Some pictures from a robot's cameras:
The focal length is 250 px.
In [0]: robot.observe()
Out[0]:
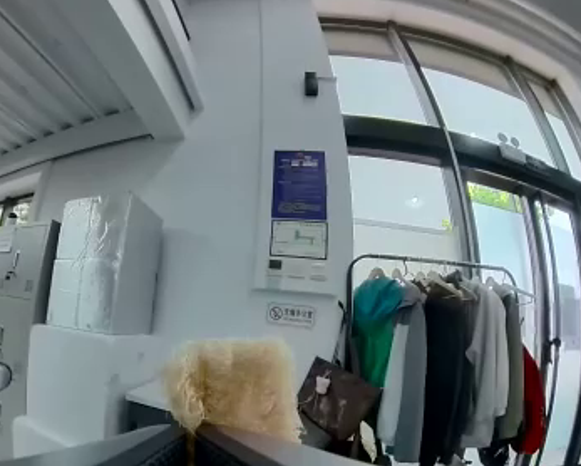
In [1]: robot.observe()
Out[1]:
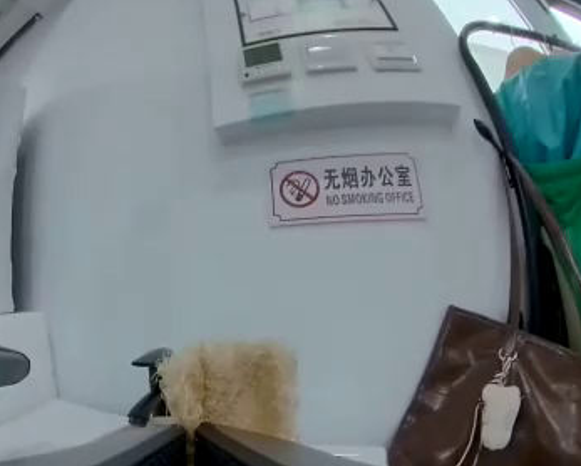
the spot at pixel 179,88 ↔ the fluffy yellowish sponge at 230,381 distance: 60.2 centimetres.
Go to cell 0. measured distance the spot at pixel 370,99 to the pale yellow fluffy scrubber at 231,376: 261.9 centimetres.
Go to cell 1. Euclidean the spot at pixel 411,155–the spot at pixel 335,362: 36.6 centimetres.
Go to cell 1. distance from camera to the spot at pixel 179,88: 51.1 centimetres.
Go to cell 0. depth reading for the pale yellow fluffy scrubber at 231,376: 10.0 centimetres.
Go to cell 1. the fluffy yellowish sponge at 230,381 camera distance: 10.0 centimetres.
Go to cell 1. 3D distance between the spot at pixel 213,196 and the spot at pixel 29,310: 58.3 centimetres.
